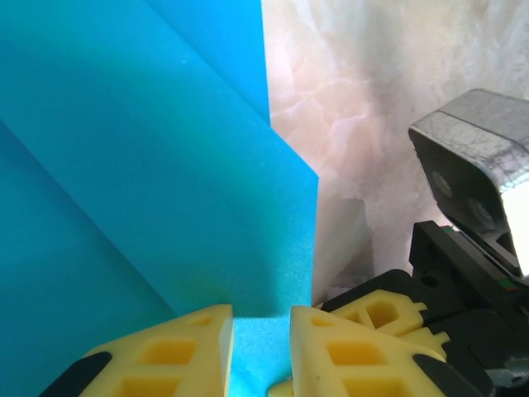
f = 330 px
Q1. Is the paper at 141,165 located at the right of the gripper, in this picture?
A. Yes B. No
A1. B

